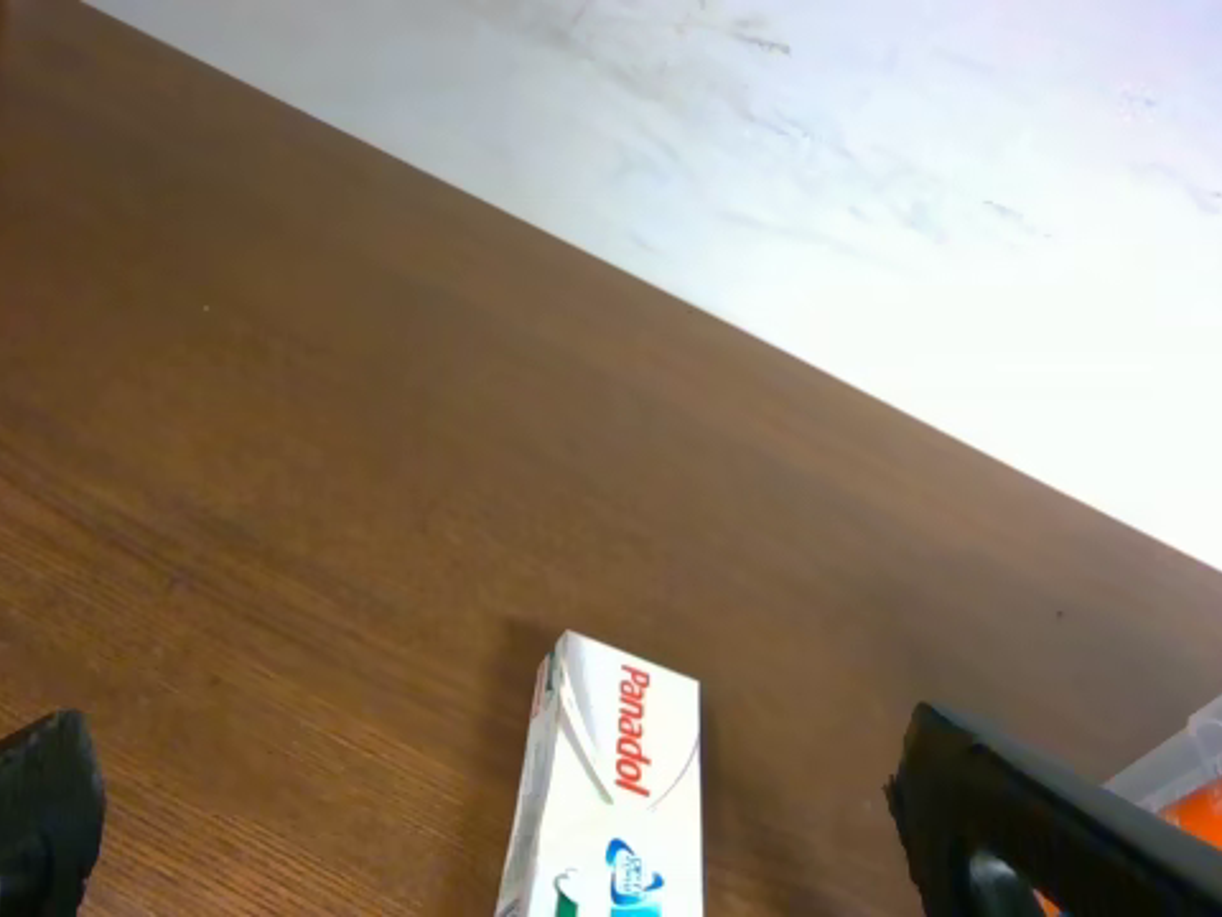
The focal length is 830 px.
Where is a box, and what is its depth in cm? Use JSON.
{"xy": [602, 862], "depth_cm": 22.2}
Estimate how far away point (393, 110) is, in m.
0.597
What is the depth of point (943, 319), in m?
0.558
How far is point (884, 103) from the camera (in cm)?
50.2
